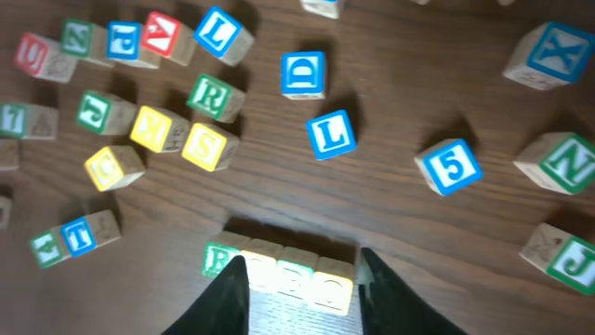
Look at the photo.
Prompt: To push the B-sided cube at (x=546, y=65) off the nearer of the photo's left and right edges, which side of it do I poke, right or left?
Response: left

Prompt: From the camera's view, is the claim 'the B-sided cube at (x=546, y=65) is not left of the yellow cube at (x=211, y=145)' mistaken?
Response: no

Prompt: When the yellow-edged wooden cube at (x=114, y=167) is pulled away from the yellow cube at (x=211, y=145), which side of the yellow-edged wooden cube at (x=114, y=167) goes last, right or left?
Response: right

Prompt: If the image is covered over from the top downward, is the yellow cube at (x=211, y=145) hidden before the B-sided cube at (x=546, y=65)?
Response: no

